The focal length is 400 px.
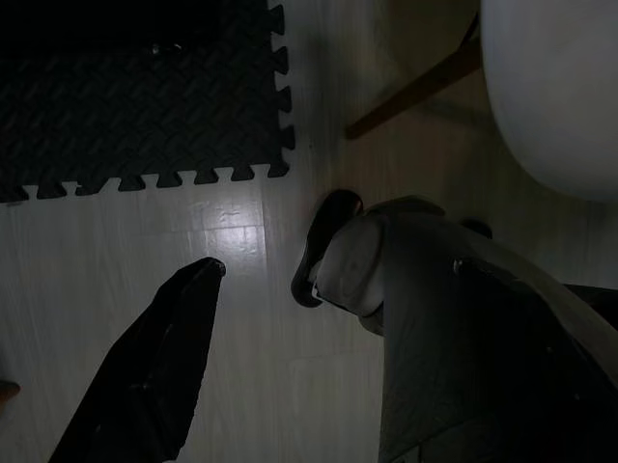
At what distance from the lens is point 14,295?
619 millimetres

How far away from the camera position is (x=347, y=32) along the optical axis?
1.907 feet

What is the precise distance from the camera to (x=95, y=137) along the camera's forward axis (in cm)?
57.4

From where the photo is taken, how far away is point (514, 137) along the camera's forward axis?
229 millimetres

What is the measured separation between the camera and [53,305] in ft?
2.048

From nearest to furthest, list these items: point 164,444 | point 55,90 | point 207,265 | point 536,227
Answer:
point 164,444
point 207,265
point 55,90
point 536,227

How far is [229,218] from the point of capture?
2.030 feet

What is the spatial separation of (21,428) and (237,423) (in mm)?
361

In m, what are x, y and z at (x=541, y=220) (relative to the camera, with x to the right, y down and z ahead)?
(0.372, -0.021, 0.654)

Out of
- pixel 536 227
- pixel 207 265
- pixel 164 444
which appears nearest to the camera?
pixel 164 444

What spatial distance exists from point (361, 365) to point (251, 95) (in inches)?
18.77

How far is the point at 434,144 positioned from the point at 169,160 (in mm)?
404

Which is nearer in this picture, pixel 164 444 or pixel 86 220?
pixel 164 444

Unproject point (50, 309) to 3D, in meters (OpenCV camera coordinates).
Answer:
(-0.427, 0.122, 0.625)

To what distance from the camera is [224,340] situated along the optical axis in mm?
650

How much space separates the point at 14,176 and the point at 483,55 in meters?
0.657

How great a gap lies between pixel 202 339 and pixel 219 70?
55.2 cm

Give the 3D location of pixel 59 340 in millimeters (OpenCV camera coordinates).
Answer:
(-420, 177, 637)

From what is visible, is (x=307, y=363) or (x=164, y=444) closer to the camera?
(x=164, y=444)

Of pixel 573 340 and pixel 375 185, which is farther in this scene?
pixel 375 185

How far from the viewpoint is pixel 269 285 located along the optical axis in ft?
2.100

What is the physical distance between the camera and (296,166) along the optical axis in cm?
61.1

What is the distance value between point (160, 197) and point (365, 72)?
0.362 m
